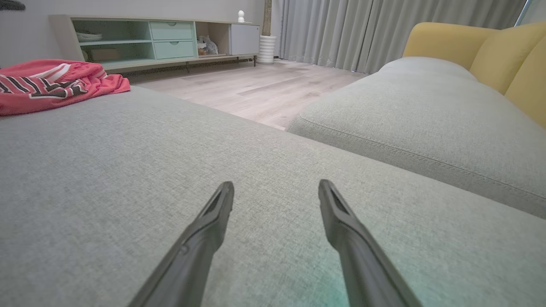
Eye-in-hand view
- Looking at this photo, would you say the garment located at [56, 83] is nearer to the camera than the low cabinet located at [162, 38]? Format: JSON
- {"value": true}
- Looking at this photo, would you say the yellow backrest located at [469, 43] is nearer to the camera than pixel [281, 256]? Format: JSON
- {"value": false}
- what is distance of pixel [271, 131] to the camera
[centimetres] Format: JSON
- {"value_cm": 26.8}
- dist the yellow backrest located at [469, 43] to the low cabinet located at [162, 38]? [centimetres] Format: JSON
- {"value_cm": 269.8}
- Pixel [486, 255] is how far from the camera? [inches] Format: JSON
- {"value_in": 4.8}
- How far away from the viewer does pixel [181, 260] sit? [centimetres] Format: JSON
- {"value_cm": 6.8}
